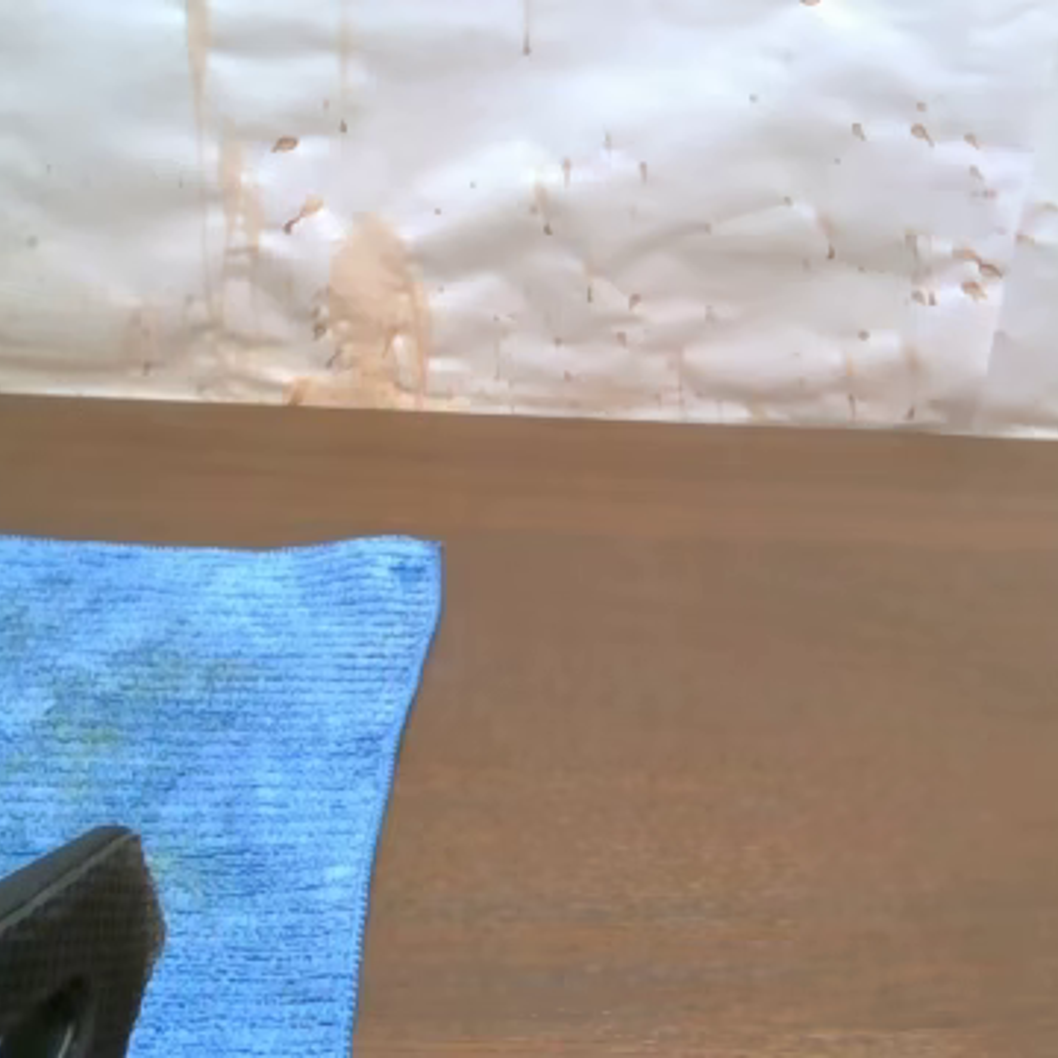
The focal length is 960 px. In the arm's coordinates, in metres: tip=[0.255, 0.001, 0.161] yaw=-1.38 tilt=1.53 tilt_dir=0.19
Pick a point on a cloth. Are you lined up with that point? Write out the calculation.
Cloth: pixel (22, 747)
Going straight down, the gripper lands: below the image
Error right in the image ≈ -0.202 m
Error up in the image ≈ 0.176 m
Image right, in the arm's axes = (cos(yaw), sin(yaw)) = (cos(-1.38), sin(-1.38)) = (0.190, -0.982)
Image up, in the arm's axes = (-sin(yaw), cos(yaw)) = (0.982, 0.190)
Move = error right × image right + error up × image up = -0.202 × (0.190, -0.982) + 0.176 × (0.982, 0.190) = (0.134, 0.232) m
Goal = tip + move = (0.255, 0.001) + (0.134, 0.232) = (0.389, 0.233) m
Distance to move = √(0.134² + 0.232²) = 0.268 m
Lined up (within 0.02 m)? 0.268 ≥ 0.02, so no
